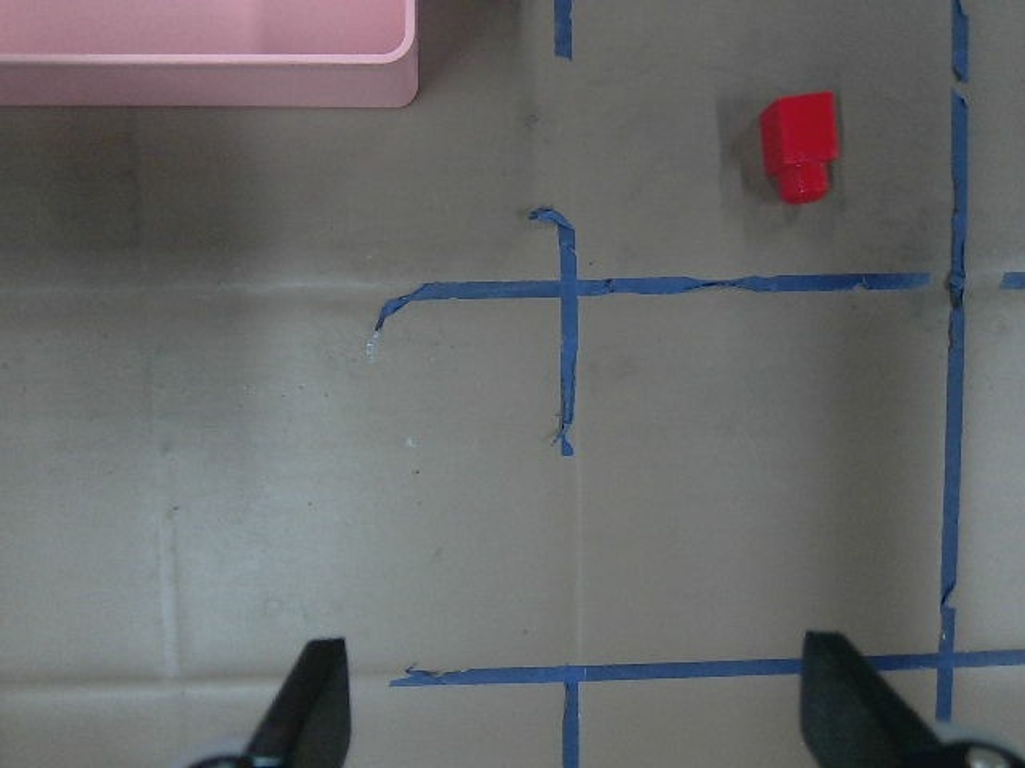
Q: What gripper opening do I need for the small red plastic brick?
(A) 4.0 centimetres
(B) 8.8 centimetres
(C) 1.8 centimetres
A: (A) 4.0 centimetres
Q: The small red plastic brick: how long?
(A) 11.1 centimetres
(B) 1.6 centimetres
(C) 5.9 centimetres
(D) 3.1 centimetres
A: (C) 5.9 centimetres
